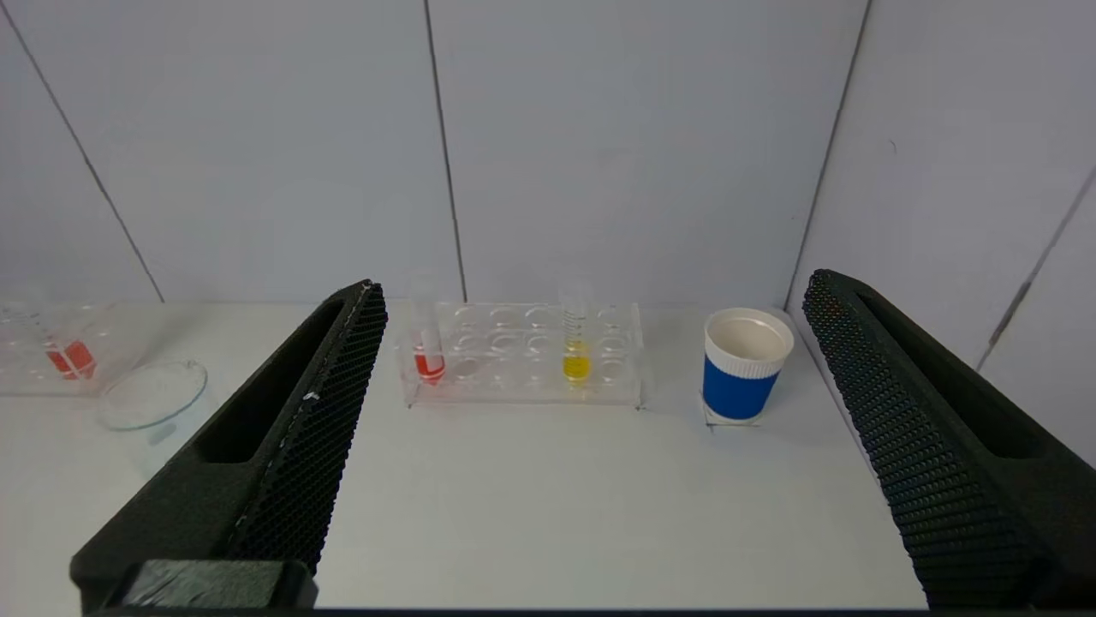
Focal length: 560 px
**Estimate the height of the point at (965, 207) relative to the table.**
23.4 centimeters

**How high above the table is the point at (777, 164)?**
17.6 centimeters

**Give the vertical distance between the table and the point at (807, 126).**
21.6 centimeters

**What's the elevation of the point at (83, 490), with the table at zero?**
0.0 centimeters

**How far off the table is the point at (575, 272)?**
4.2 centimeters

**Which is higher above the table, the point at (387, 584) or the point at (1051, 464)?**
The point at (1051, 464)

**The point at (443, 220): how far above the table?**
11.1 centimeters

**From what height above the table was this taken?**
40.8 centimeters

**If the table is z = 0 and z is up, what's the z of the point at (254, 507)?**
34.6 centimeters

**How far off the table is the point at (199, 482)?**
34.7 centimeters

